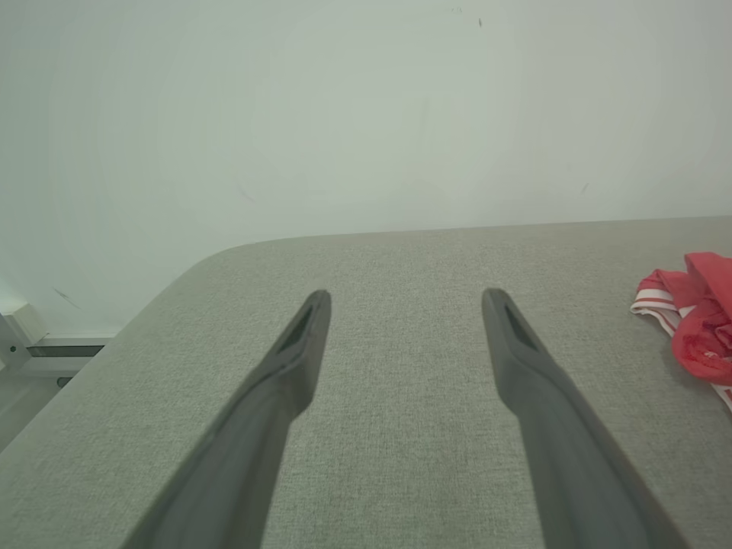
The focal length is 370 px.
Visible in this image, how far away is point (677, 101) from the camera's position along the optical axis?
0.543 meters

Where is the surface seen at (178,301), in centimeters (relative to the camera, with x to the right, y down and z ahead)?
(-20.6, 3.1, 43.1)

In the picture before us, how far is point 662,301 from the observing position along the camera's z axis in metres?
0.260

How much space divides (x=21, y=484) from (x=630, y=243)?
563 mm

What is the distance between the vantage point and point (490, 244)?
42.3 centimetres

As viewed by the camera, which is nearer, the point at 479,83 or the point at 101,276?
the point at 479,83

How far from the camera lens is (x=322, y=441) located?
229 millimetres

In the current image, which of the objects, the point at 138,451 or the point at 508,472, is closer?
the point at 508,472

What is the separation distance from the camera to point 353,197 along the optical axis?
2.262 ft

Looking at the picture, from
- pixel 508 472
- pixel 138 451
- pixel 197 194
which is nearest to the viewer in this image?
pixel 508 472

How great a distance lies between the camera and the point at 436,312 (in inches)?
12.42

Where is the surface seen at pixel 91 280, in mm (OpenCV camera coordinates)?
(-594, 15, 852)

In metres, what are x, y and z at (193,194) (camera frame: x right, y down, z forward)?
(-0.318, -0.148, 0.727)

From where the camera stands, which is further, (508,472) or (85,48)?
(85,48)

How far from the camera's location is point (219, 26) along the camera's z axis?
596 mm

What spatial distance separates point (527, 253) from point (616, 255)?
90 mm

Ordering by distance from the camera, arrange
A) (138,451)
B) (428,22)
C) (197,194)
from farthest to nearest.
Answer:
(197,194)
(428,22)
(138,451)

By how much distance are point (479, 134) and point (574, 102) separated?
0.508 feet

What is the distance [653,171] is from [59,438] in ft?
2.752

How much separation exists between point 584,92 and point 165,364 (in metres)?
0.672

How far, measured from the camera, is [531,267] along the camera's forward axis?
35.9 centimetres

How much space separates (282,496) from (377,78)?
58.8cm

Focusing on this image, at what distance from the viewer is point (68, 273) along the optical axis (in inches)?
33.48
